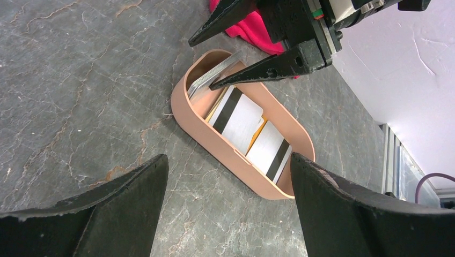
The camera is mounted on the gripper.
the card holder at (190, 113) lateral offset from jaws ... 36 mm left
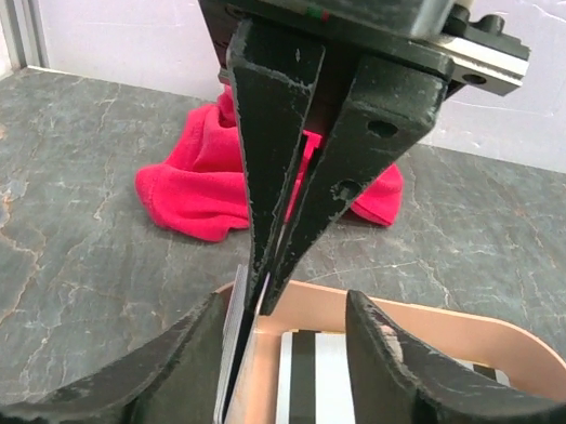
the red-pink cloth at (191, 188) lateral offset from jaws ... 66 mm left
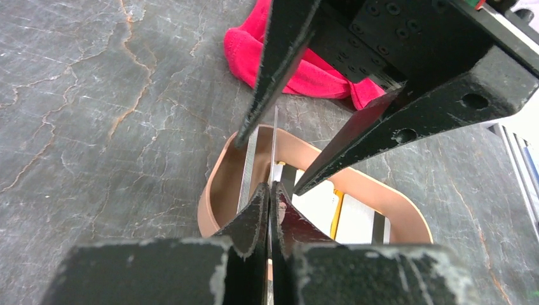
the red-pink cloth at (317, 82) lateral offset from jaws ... 50 mm right
